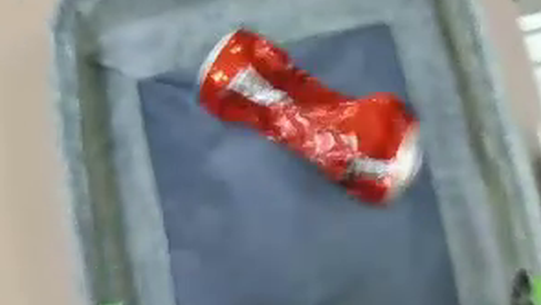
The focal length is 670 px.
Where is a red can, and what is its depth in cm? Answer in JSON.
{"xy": [310, 120], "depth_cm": 35.4}
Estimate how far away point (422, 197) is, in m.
0.372
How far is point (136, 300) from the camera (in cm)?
38.3
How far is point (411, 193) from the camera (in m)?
0.374
